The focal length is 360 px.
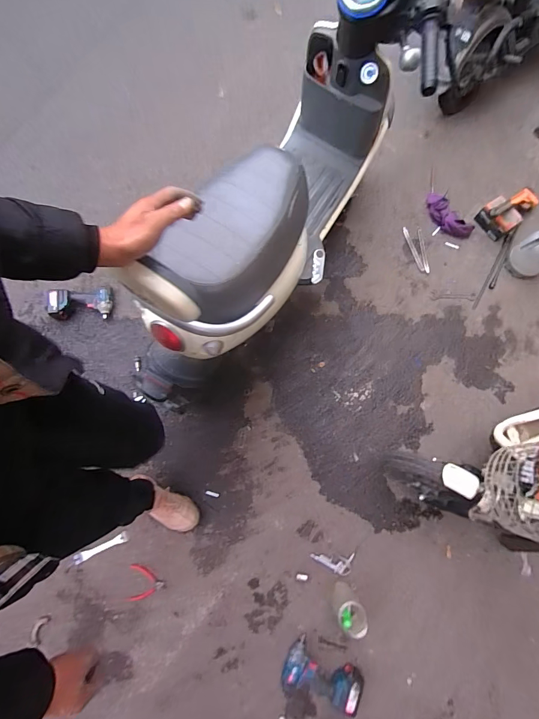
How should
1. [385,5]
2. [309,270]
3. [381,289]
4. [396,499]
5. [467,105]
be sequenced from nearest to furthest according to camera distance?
[385,5] → [309,270] → [396,499] → [381,289] → [467,105]

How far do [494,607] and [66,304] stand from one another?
2.00m

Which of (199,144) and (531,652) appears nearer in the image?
(531,652)

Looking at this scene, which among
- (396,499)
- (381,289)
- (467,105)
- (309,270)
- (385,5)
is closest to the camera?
(385,5)

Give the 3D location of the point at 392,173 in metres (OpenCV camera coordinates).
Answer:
(0.593, -0.895, 1.711)

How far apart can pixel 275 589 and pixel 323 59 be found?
1.73 metres

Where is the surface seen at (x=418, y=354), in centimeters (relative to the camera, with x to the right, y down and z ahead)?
(62.7, -2.1, 149.8)

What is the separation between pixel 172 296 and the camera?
563mm

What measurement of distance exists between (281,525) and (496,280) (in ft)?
4.54

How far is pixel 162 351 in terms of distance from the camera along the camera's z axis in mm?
1051

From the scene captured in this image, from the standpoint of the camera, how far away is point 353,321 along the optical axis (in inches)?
60.09

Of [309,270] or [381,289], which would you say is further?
[381,289]

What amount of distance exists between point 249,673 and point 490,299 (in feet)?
5.64

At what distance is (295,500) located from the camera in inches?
53.32

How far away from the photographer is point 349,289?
1.57m

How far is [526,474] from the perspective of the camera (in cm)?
75.9

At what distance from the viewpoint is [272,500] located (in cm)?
135.2

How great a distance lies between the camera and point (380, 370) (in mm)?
1486

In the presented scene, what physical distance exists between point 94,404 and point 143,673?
107.0 cm

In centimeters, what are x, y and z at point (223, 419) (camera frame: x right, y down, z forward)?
(-18.1, 23.5, 140.3)

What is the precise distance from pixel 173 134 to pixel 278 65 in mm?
638

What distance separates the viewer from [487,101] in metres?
1.81

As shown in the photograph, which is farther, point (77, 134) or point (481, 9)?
point (77, 134)
